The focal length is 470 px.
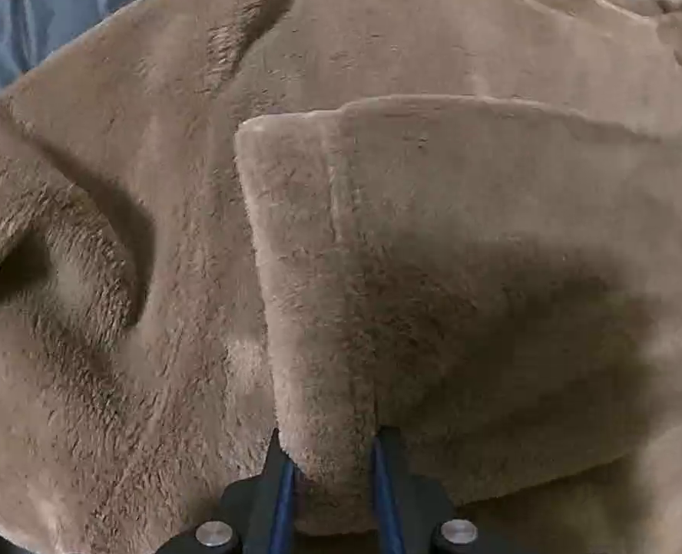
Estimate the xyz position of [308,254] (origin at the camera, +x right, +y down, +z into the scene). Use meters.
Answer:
(-0.008, -0.006, 0.118)

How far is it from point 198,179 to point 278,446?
7.4 centimetres

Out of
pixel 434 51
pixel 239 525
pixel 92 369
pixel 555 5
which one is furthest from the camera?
pixel 555 5

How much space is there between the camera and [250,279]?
12.2cm

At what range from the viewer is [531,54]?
0.184 meters

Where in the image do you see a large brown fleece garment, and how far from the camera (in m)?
(97, 261), 0.104 m

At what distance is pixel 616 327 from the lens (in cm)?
14.3

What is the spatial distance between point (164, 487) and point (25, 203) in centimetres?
7.6

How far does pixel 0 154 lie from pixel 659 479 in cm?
23.4

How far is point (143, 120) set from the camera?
12.6cm

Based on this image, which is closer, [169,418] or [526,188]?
[169,418]

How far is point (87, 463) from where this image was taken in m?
0.094

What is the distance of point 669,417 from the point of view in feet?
0.461

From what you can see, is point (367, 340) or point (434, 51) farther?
point (434, 51)

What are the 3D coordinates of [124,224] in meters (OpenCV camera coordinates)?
(-0.057, -0.015, 0.116)

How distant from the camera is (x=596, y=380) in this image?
0.136m

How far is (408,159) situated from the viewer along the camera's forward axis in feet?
0.439

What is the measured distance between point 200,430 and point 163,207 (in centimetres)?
5.9
